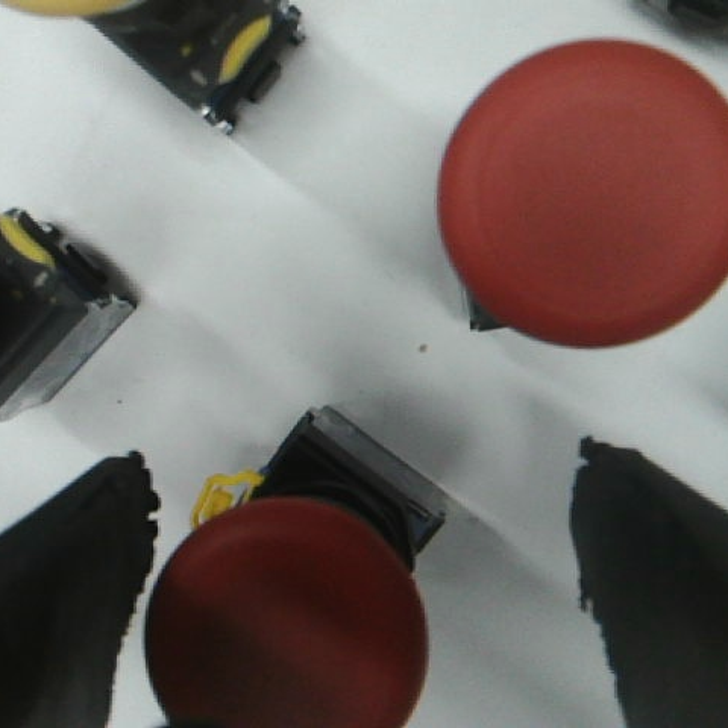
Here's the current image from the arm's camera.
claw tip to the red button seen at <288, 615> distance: 0.020 m
